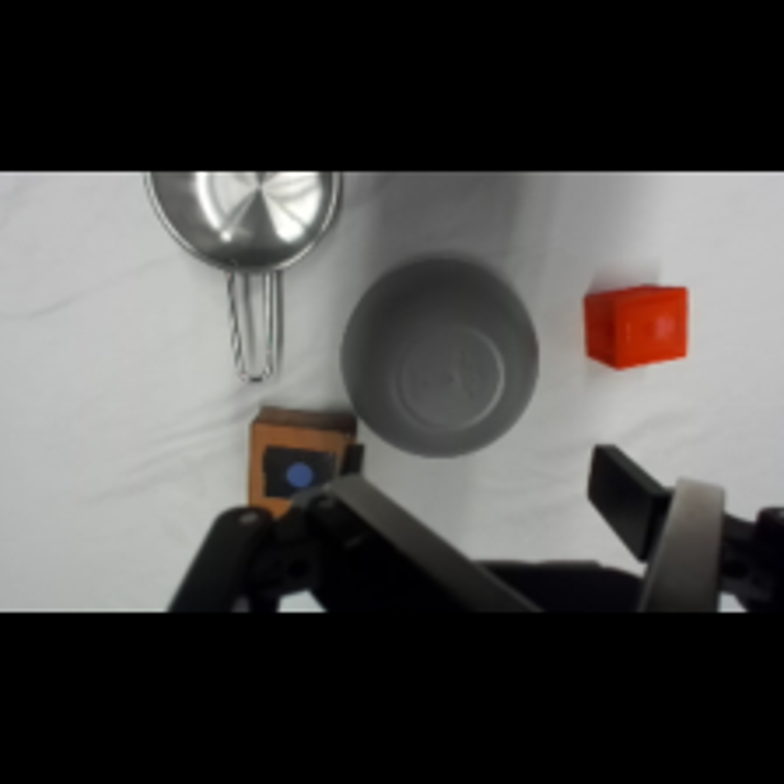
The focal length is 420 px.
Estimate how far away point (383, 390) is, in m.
0.338
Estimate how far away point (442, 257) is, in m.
0.369
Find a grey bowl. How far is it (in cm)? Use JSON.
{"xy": [439, 355], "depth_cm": 32.8}
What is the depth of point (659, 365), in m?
0.405
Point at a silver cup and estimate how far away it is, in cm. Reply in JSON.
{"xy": [246, 215], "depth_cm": 34.5}
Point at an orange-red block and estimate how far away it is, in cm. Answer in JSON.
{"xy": [635, 327], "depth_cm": 34.1}
